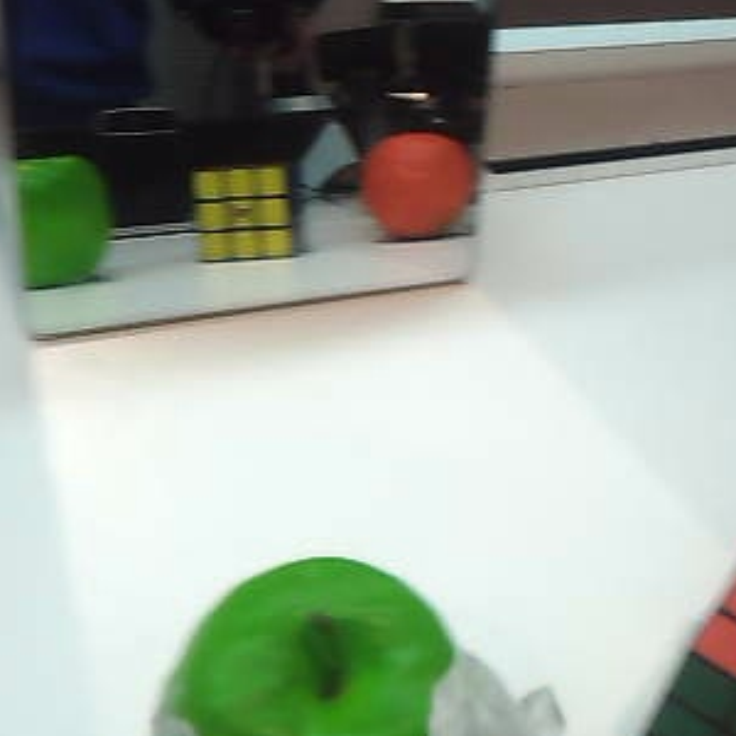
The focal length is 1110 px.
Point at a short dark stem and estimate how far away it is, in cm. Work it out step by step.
Pixel: (320, 636)
Endpoints: (315, 612), (336, 695)
Size in pixels = sqrt((336 - 315)^2 + (695 - 612)^2) = 86 px
True size ≈ 2.0 cm
Distance from the camera = focal length * true size / size in pixels = 1110 * 2.0 / 86 = 25.8 cm
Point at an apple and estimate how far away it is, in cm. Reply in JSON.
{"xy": [302, 683], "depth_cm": 25.9}
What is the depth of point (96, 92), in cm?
40.7
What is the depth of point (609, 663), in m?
0.361
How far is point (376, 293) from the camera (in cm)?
49.7
